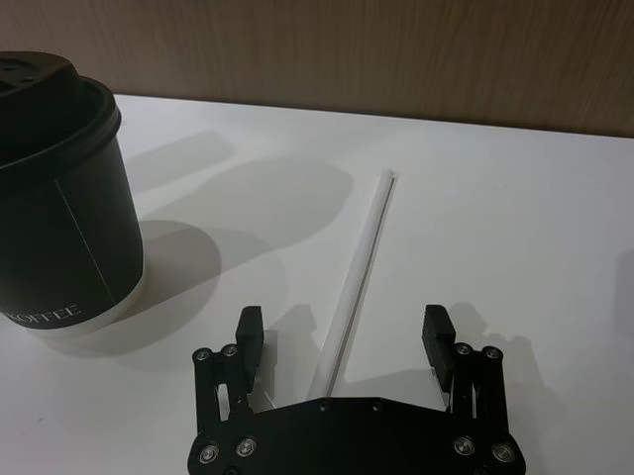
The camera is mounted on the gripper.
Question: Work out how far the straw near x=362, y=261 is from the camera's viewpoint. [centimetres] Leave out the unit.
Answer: 22

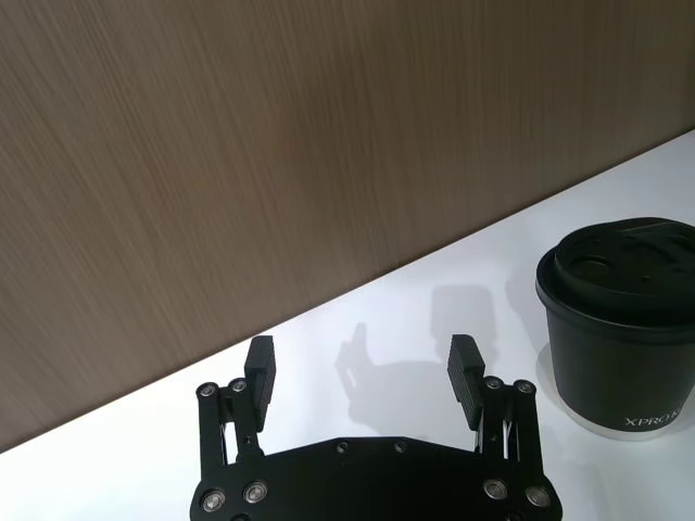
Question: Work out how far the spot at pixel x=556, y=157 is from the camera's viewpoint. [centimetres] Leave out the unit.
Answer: 50

